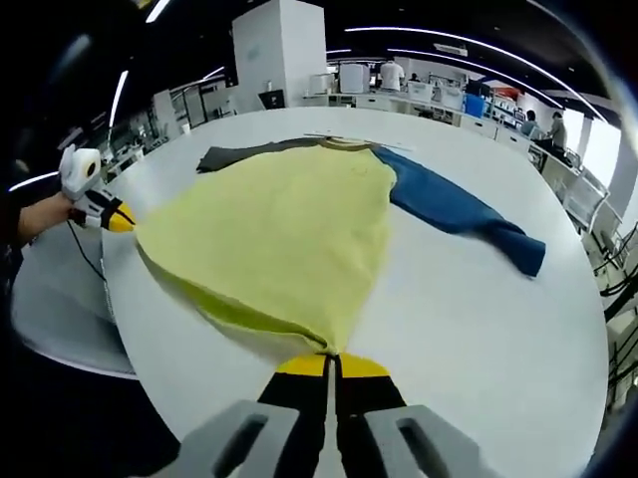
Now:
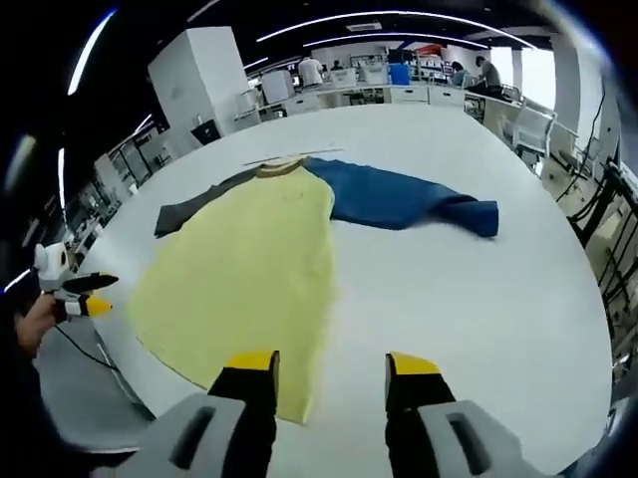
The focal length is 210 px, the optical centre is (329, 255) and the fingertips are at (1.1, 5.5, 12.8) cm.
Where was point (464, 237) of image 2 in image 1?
[505, 265]
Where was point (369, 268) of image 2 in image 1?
[414, 259]
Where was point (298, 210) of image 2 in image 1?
[357, 184]
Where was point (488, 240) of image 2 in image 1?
[527, 278]
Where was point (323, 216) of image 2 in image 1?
[382, 196]
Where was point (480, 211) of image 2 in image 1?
[527, 246]
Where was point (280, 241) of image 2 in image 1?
[330, 206]
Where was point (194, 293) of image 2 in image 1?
[220, 229]
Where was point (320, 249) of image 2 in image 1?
[374, 224]
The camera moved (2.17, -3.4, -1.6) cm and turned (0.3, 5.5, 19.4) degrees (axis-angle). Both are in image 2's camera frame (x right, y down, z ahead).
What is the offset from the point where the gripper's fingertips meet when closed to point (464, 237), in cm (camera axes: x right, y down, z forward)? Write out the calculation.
Same point in image 1: (505, 265)
Lens distortion: too large to triangulate
Estimated depth ≈ 21.1 cm
Right of the camera ≈ 15.9 cm
Down from the camera ≈ -2.2 cm
Offset = (right, down, depth) − fingertips = (15.9, -2.2, 21.1) − (1.1, 5.5, 12.8) = (14.8, -7.7, 8.3) cm
Is that point where the fingertips would close? no
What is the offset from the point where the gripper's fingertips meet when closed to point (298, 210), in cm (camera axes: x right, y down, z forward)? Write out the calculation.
Same point in image 1: (357, 184)
Lens distortion: too large to triangulate
Estimated depth ≈ 28.6 cm
Right of the camera ≈ -4.3 cm
Down from the camera ≈ -6.3 cm
Offset = (right, down, depth) − fingertips = (-4.3, -6.3, 28.6) − (1.1, 5.5, 12.8) = (-5.4, -11.8, 15.8) cm
Is that point where the fingertips would close? no
